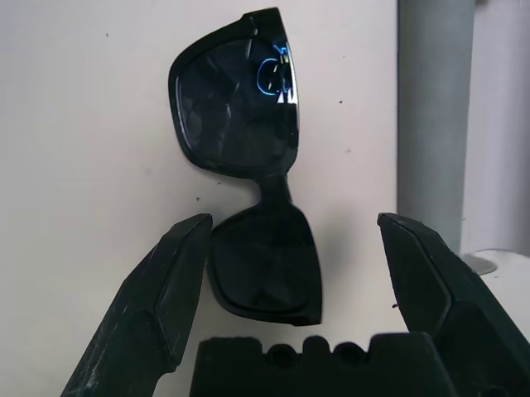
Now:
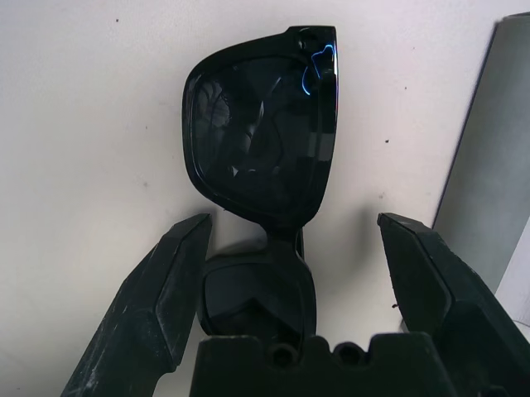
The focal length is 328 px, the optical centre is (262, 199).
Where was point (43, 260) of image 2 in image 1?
[64, 261]
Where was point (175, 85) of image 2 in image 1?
[160, 81]
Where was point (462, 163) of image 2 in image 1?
[405, 107]
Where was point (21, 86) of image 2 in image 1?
[33, 101]
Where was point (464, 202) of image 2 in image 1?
[415, 137]
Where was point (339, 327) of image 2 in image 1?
[345, 283]
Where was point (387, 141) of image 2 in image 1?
[340, 102]
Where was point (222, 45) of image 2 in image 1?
[192, 43]
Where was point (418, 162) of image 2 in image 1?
[370, 115]
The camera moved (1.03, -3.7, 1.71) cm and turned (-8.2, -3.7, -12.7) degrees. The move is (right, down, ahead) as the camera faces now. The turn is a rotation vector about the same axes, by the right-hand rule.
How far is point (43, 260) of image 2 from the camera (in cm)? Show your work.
Match in image 1: (64, 261)
Lens distortion: small
Corrected for the turn = (64, 261) rotated by (8.2, 3.7, 12.7) degrees = (90, 172)
Disparity in y = 172 - 260 = -88 px
Pixels from centre = 172 - 199 = -27 px
Depth = (focal length × move down - pixels from centre × move ahead) / disparity = (328 × (-3.7) - (-27) × 1.71) / (-88) = (-1213.6 - (-46.17)) / (-88) = -1167.43 / (-88) = 13.3 cm
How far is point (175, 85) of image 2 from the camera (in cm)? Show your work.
Match in image 1: (160, 81)
Lens distortion: small
Corrected for the turn = (160, 81) rotated by (8.2, 3.7, 12.7) degrees = (212, 9)
Disparity in y = 9 - 85 = -76 px
Pixels from centre = 9 - 199 = -190 px
Depth = (focal length × move down - pixels from centre × move ahead) / disparity = (328 × (-3.7) - (-190) × 1.71) / (-76) = (-1213.6 - (-324.9)) / (-76) = -888.7 / (-76) = 11.7 cm
